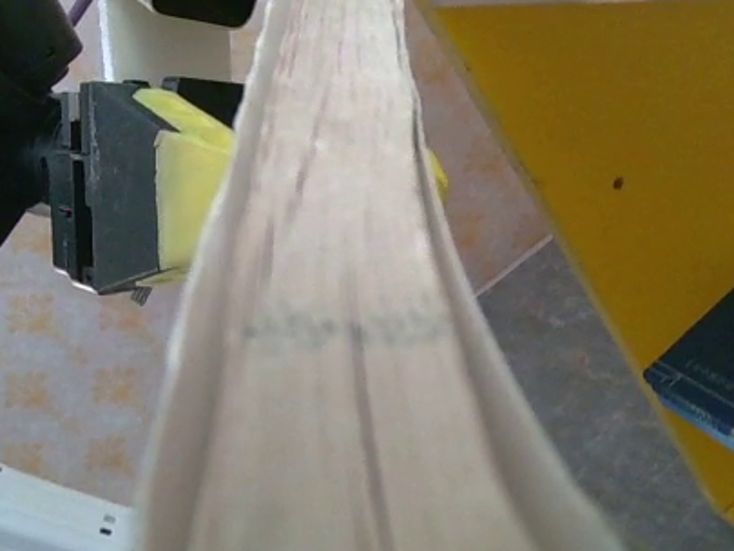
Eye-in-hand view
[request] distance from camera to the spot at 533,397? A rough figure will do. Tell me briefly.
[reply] Looking through the camera, the spot at 533,397 is about 25 inches away.
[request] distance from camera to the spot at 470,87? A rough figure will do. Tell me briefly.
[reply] Looking through the camera, the spot at 470,87 is about 12 inches away.
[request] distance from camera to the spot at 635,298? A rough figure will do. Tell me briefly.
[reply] Looking through the camera, the spot at 635,298 is about 15 inches away.
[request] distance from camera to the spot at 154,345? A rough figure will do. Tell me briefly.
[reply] Looking through the camera, the spot at 154,345 is about 31 inches away.
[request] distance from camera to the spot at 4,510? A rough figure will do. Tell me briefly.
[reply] Looking through the camera, the spot at 4,510 is about 18 inches away.
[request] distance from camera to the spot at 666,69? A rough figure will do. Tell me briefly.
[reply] Looking through the camera, the spot at 666,69 is about 13 inches away.
